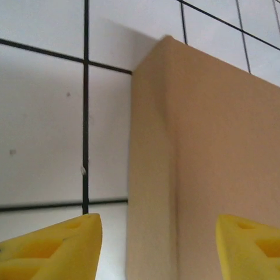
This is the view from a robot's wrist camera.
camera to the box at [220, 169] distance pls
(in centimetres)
Approximately 15.0 cm.

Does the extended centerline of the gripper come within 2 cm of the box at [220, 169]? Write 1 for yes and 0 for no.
0

